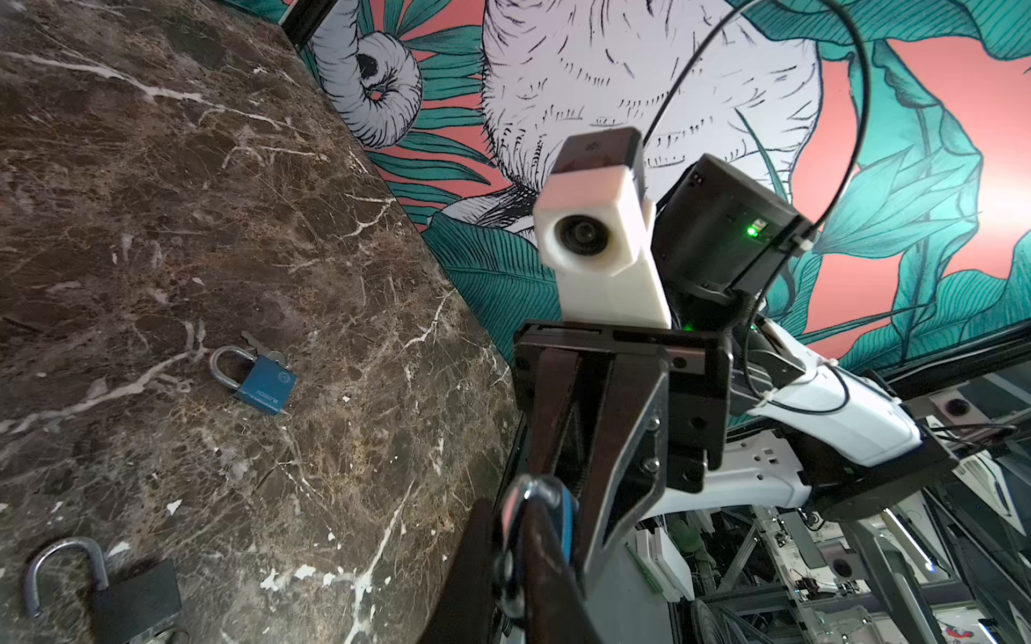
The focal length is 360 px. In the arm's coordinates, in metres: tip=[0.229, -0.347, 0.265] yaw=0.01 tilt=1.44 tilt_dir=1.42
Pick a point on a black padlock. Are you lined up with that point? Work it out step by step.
Black padlock: at (137, 599)
Going straight down, the gripper lands: below the image
Error right in the image ≈ -0.016 m
Error up in the image ≈ 0.022 m
Image right, in the arm's axes = (cos(yaw), sin(yaw)) = (cos(0.01), sin(0.01)) = (1.000, 0.010)
Image up, in the arm's axes = (-sin(yaw), cos(yaw)) = (-0.010, 1.000)
Move = error right × image right + error up × image up = -0.016 × (1.000, 0.010) + 0.022 × (-0.010, 1.000) = (-0.016, 0.022) m
New position = tip + move = (0.229, -0.347) + (-0.016, 0.022) = (0.213, -0.325) m
Length of the move = √((-0.016)² + 0.022²) = 0.027 m
Lined up (within 0.02 m)? 0.027 ≥ 0.02, so no
